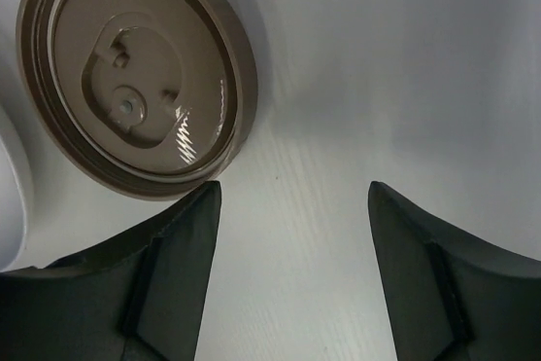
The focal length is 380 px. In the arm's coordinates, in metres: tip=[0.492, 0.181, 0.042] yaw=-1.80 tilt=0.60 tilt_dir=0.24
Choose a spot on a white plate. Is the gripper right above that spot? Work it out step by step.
White plate: at (4, 143)
Where the gripper would land: (313, 161)
Error right in the image ≈ -0.144 m
Error up in the image ≈ 0.007 m
Image right, in the arm's axes = (cos(yaw), sin(yaw)) = (cos(-1.80), sin(-1.80)) = (-0.227, -0.974)
Image up, in the arm's axes = (-sin(yaw), cos(yaw)) = (0.974, -0.227)
Move = error right · image right + error up · image up = -0.144 · (-0.227, -0.974) + 0.007 · (0.974, -0.227) = (0.040, 0.139) m
Target = tip + move = (0.492, 0.181) + (0.040, 0.139) = (0.532, 0.320) m
Length of the move = √(0.040² + 0.139²) = 0.145 m
Lined up (within 0.02 m)? 0.145 ≥ 0.02, so no
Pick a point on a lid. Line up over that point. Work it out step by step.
Lid: at (135, 55)
Where the gripper would land: (313, 161)
Error right in the image ≈ -0.085 m
Error up in the image ≈ 0.046 m
Image right, in the arm's axes = (cos(yaw), sin(yaw)) = (cos(-1.80), sin(-1.80)) = (-0.227, -0.974)
Image up, in the arm's axes = (-sin(yaw), cos(yaw)) = (0.974, -0.227)
Move = error right · image right + error up · image up = -0.085 · (-0.227, -0.974) + 0.046 · (0.974, -0.227) = (0.064, 0.072) m
Target = tip + move = (0.492, 0.181) + (0.064, 0.072) = (0.556, 0.253) m
Length of the move = √(0.064² + 0.072²) = 0.096 m
Lined up before moving (within 0.02 m)? 0.096 ≥ 0.02, so no
